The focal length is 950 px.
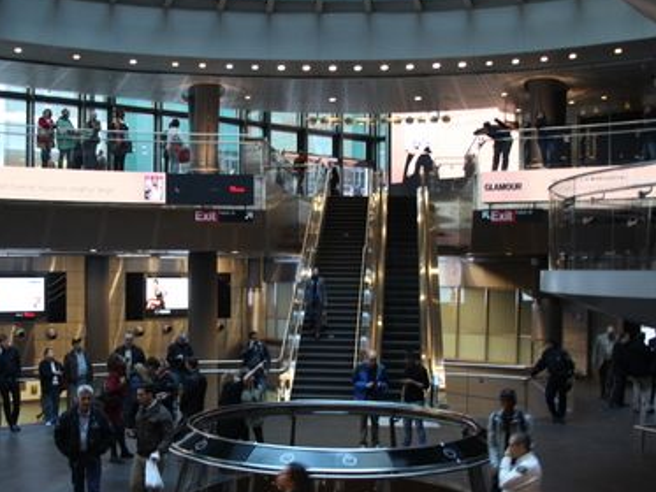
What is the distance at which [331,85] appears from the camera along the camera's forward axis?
2917 cm

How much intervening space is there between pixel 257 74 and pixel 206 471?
1883 centimetres

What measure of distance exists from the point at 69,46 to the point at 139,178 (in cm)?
428

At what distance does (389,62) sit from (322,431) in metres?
12.8

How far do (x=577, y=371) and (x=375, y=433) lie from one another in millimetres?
18643

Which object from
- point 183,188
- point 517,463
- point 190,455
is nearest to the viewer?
point 517,463

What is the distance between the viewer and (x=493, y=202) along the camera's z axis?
2425 cm

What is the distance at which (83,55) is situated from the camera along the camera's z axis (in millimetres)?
25158

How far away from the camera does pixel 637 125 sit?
79.4 feet

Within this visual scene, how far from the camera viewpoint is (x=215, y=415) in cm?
1214

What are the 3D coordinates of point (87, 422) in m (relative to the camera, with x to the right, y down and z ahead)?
(-2.56, 1.88, 9.86)

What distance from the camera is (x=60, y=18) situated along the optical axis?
24295 millimetres

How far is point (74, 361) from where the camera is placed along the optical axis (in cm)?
1675

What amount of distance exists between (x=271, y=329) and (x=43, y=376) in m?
19.9

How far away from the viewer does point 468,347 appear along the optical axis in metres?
35.0

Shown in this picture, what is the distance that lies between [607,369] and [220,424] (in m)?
13.2

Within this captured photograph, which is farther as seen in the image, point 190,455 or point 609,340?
point 609,340

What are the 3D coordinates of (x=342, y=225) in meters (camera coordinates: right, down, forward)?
(0.35, -0.51, 24.28)

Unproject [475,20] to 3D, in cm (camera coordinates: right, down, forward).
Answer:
(387, -595, 2567)

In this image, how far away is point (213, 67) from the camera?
26884mm

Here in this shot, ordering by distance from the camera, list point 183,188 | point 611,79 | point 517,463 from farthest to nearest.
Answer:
point 611,79 → point 183,188 → point 517,463

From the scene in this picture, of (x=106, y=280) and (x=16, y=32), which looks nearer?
(x=16, y=32)

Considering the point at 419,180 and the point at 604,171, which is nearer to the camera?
the point at 604,171
